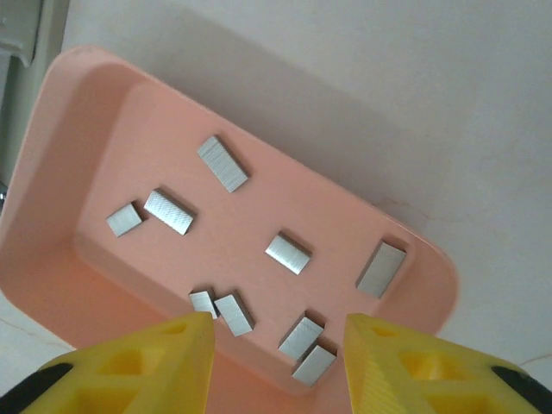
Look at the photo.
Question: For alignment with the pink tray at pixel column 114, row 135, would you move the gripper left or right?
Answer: Should be left.

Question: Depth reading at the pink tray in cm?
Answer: Depth: 17.8 cm.

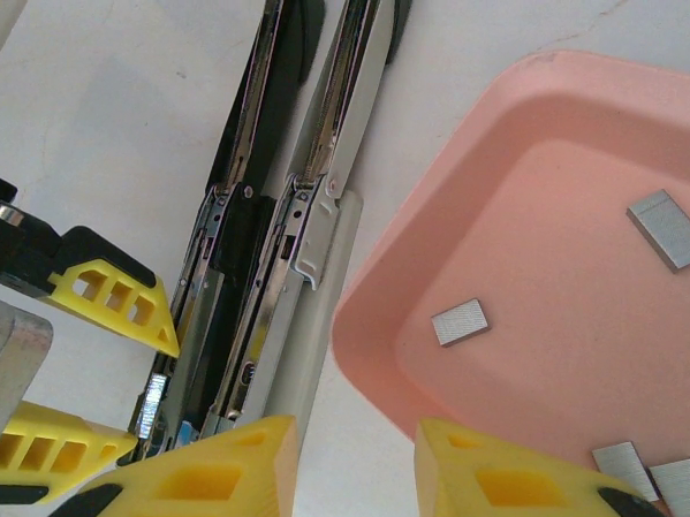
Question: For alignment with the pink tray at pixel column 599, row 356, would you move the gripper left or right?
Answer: Should be right.

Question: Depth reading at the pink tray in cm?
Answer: Depth: 15.3 cm.

